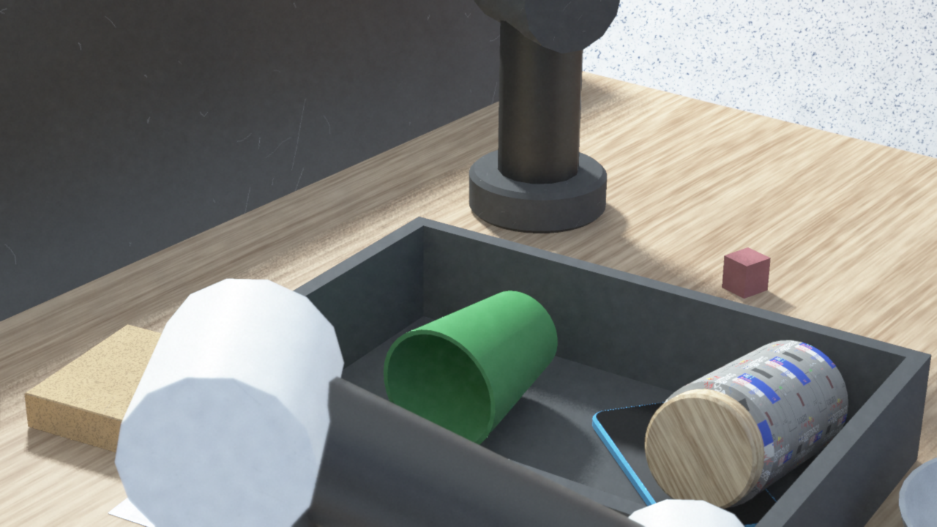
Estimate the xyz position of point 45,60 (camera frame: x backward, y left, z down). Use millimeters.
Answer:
(-1358, 326, -157)

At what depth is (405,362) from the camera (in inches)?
44.24

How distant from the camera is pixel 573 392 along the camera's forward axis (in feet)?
3.87

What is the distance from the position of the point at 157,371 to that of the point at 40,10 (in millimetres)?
919

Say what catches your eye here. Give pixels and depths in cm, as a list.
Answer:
- jar [746,424]: 96.4 cm
- block [746,272]: 131.1 cm

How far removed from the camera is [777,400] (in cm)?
100.1

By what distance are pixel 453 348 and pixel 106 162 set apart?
1.386 feet

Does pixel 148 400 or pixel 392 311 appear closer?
pixel 148 400

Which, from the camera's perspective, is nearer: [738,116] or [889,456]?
[889,456]

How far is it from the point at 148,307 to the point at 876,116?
2.48m

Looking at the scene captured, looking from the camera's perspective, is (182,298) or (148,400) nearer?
(148,400)

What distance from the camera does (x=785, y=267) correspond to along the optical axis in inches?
53.97

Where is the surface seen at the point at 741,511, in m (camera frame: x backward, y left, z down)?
(-1.035, -0.161, 0.146)

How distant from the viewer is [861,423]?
39.50 inches

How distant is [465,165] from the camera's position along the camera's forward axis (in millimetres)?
1557

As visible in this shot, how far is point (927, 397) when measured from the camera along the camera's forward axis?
1186 millimetres

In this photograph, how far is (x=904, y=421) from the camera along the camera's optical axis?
1.06 meters
